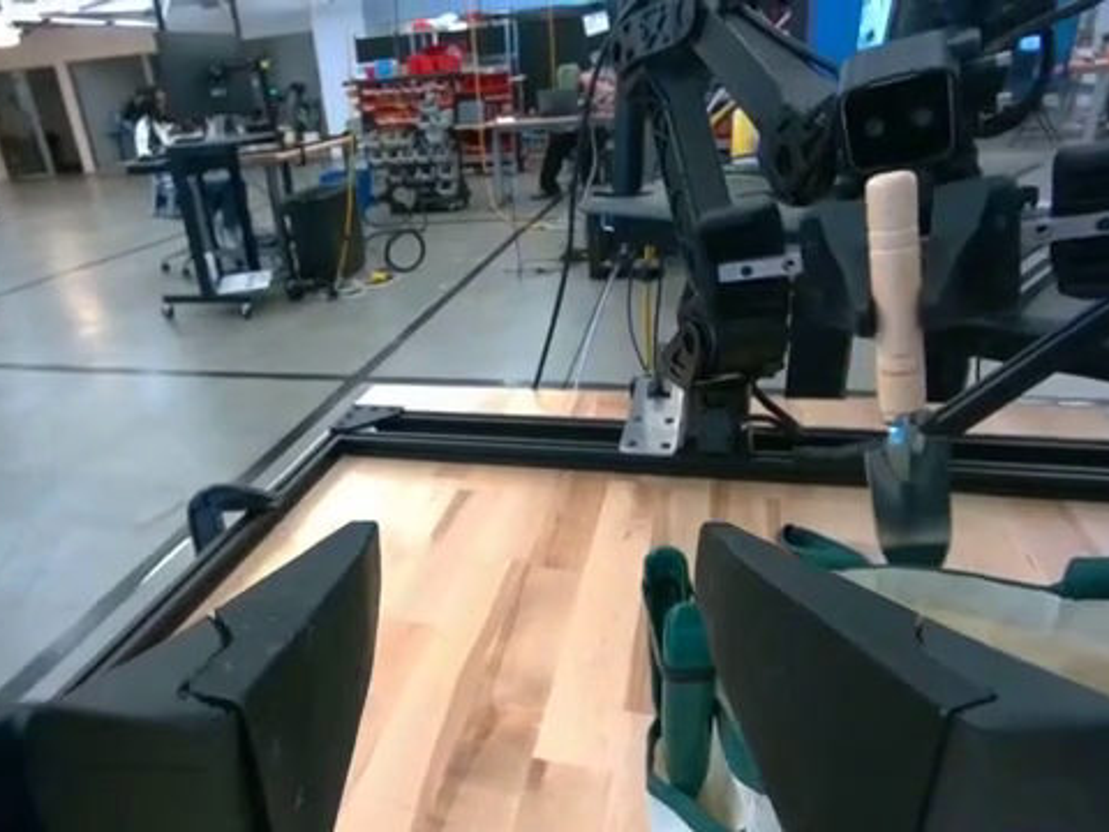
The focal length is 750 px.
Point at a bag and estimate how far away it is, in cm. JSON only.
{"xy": [1080, 627], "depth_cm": 29.9}
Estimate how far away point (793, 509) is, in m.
0.60
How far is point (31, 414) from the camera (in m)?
3.25
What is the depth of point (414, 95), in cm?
530.9
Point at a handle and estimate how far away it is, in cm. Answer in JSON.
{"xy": [895, 257], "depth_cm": 28.2}
